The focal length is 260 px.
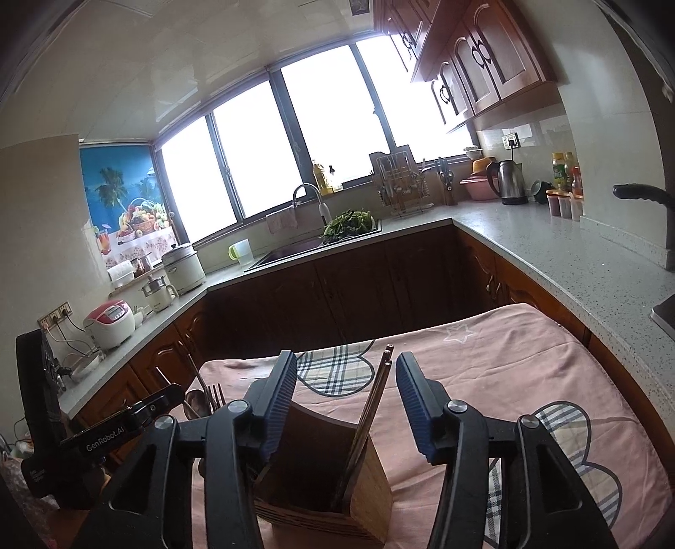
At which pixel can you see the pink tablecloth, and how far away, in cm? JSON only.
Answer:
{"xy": [527, 372], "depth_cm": 29.7}

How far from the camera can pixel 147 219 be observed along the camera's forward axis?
1709 mm

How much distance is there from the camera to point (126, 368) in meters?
0.79

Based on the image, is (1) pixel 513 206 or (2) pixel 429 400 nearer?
(2) pixel 429 400

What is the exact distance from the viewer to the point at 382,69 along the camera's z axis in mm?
1440

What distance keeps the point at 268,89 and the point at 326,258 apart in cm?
158.9

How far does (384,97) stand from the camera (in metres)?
1.54

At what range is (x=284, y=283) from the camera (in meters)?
1.36

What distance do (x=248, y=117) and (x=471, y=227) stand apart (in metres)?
1.92

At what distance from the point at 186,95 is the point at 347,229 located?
179.5cm

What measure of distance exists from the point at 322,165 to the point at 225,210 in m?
0.96

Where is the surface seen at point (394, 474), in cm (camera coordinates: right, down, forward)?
(6.1, 21.6, 24.5)

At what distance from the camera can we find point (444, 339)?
17.66 inches

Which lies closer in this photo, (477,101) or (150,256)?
(477,101)

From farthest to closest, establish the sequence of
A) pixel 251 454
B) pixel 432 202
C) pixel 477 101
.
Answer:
pixel 432 202
pixel 477 101
pixel 251 454

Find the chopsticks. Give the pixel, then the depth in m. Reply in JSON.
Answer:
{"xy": [369, 417], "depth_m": 0.148}

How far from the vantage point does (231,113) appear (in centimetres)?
169.0

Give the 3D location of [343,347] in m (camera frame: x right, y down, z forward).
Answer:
(0.000, 0.119, 0.528)

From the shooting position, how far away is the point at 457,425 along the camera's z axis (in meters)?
0.07
